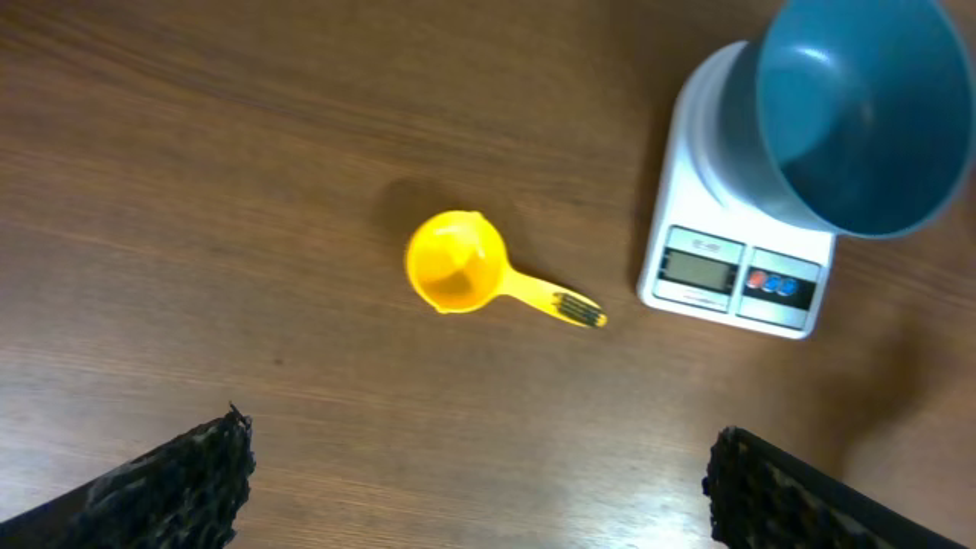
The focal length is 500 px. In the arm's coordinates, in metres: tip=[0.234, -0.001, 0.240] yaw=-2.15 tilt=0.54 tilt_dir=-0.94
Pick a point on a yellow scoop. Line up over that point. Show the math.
Yellow scoop: at (462, 273)
Going straight down, the gripper lands at: (410, 339)
Error right in the image ≈ 0.034 m
Error up in the image ≈ 0.046 m
Image right, in the arm's axes = (cos(yaw), sin(yaw)) = (cos(-2.15), sin(-2.15)) = (-0.547, -0.837)
Image up, in the arm's axes = (-sin(yaw), cos(yaw)) = (0.837, -0.547)
Move = error right · image right + error up · image up = 0.034 · (-0.547, -0.837) + 0.046 · (0.837, -0.547) = (0.020, -0.054) m
Goal = tip + move = (0.234, -0.001) + (0.020, -0.054) = (0.254, -0.055) m
Length of the move = √(0.020² + (-0.054)²) = 0.058 m
Already lined up (within 0.02 m)? 0.058 ≥ 0.02, so no
